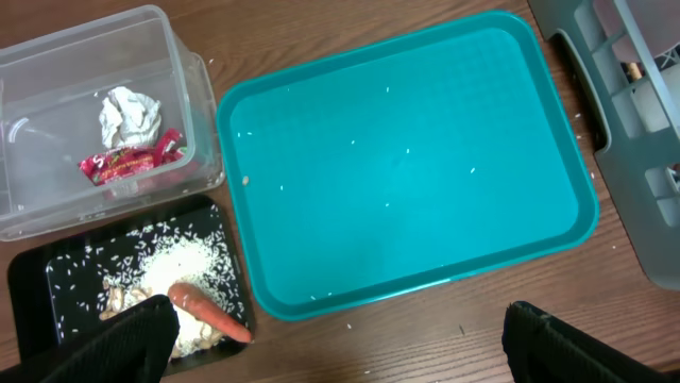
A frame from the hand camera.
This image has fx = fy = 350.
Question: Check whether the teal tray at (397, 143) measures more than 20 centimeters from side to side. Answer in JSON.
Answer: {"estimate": true}

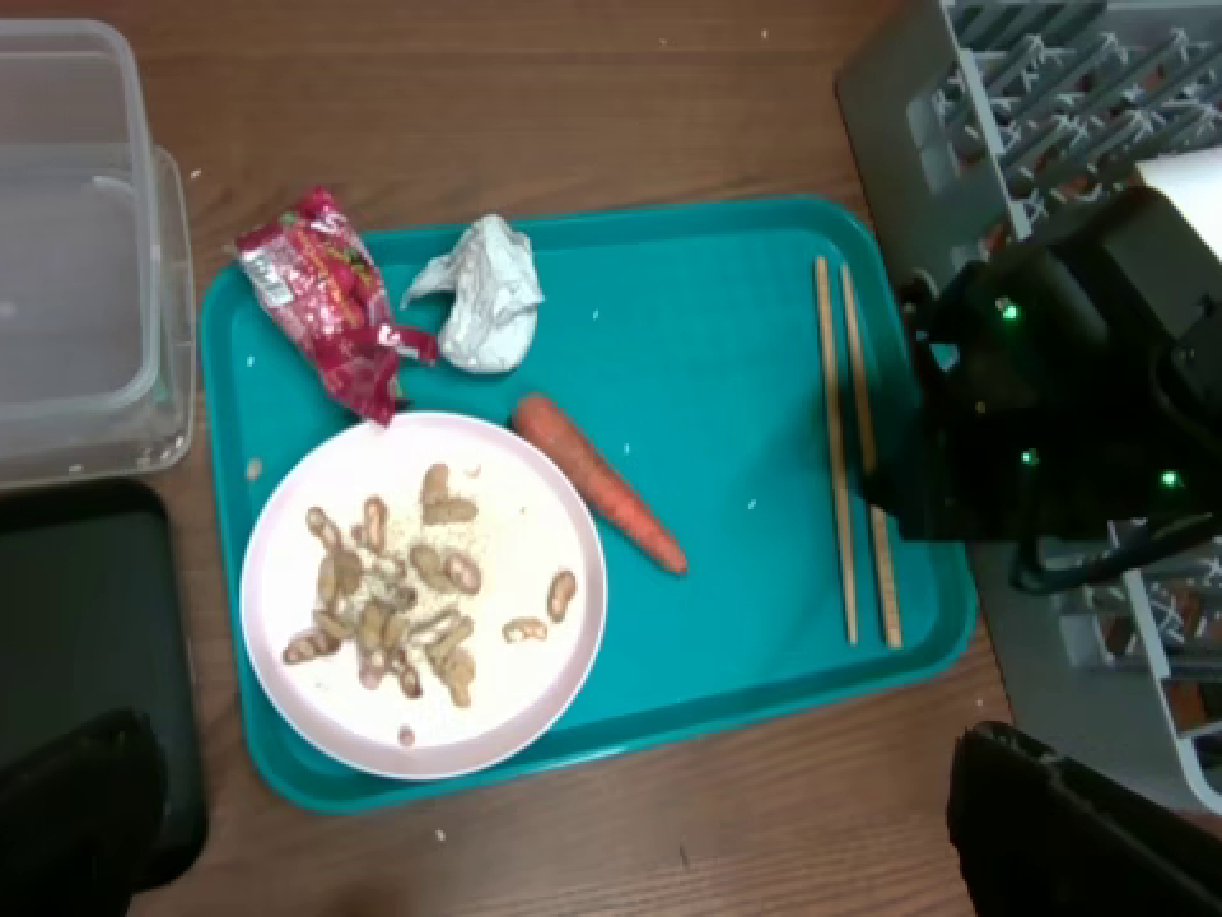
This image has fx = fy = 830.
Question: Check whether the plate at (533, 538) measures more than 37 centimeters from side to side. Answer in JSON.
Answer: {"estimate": false}

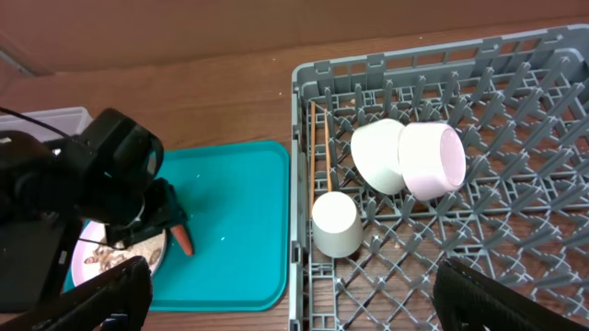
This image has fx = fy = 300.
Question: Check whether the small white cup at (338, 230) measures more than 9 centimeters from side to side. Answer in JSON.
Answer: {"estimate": false}

